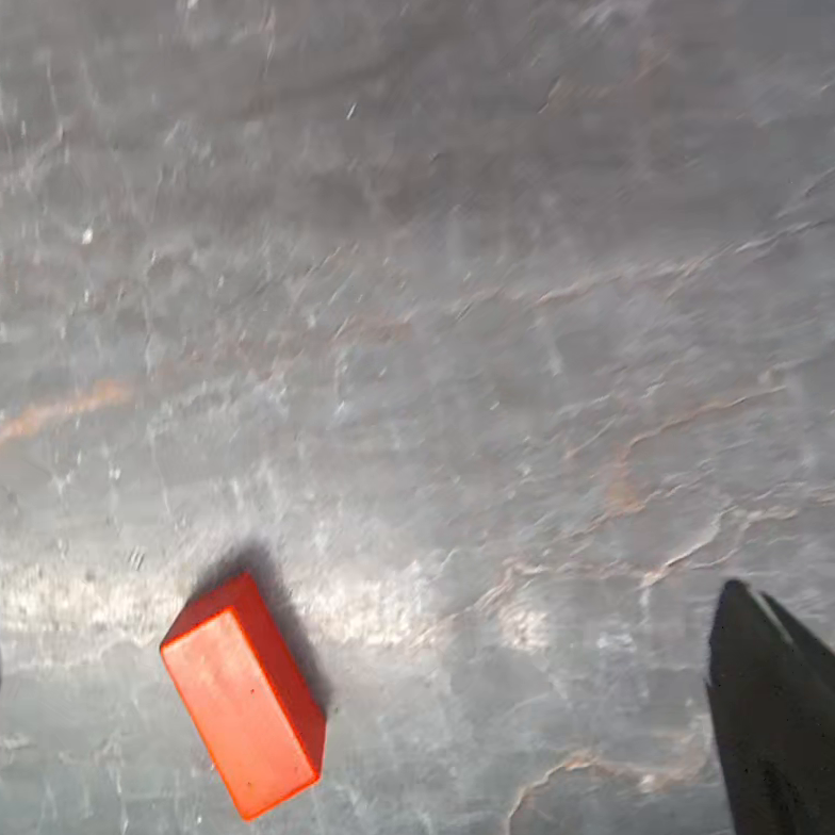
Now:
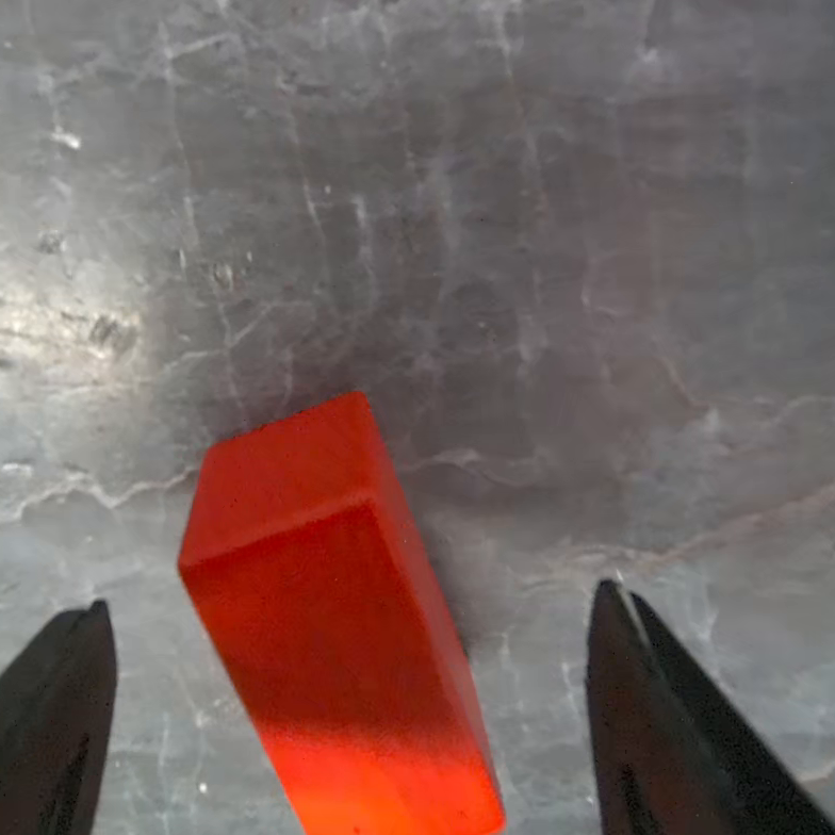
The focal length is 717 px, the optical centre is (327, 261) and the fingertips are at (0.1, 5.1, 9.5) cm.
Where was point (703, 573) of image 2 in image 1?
[437, 651]
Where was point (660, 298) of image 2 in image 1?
[374, 507]
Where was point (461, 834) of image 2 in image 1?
[298, 785]
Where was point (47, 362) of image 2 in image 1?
[110, 574]
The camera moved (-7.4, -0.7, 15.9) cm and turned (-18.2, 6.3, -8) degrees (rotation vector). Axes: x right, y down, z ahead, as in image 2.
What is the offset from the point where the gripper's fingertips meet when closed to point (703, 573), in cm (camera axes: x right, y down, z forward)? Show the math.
In image 1: (437, 651)
Lens distortion: small
Without the rotation = (437, 651) rotated by (18.2, -6.3, 8) degrees = (315, 395)
Parallax in x = 315 - 703 = -388 px
Pixels from centre = 315 - 327 = -12 px
Depth = (focal length * move right - pixels from centre * move ahead) / parallax = (717 * (-7.4) - (-12) * 15.9) / (-388) = (-5305.8 - (-190.8)) / (-388) = -5115 / (-388) = 13.2 cm
Right of the camera ~ 6.9 cm
Down from the camera ~ 5.4 cm
From the fingertips = (right, down, depth) - fingertips = (6.9, 5.4, 13.2) - (0.1, 5.1, 9.5) = (6.8, 0.3, 3.7) cm
Between the fingers? no
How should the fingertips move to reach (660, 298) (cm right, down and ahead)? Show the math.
In image 1: (374, 507)
Lens distortion: small
Without the rotation = (374, 507) rotated by (18.2, -6.3, 8) degrees = (277, 269)
Parallax in x = 277 - 660 = -383 px
Pixels from centre = 277 - 327 = -50 px
Depth = (focal length * move right - pixels from centre * move ahead) / parallax = (717 * (-7.4) - (-50) * 15.9) / (-383) = (-5305.8 - (-795)) / (-383) = -4510.8 / (-383) = 11.8 cm
Right of the camera = (x - centre x) * depth / focal length = (660 - 327) * 11.8 / 717 = 5.5 cm
Down from the camera = (y - centre y) * depth / focal length = (298 - 261) * 11.8 / 717 = 0.6 cm
From the fingertips = (right, down, depth) - fingertips = (5.5, 0.6, 11.8) - (0.1, 5.1, 9.5) = (5.4, -4.5, 2.3) cm
Between the fingers? no
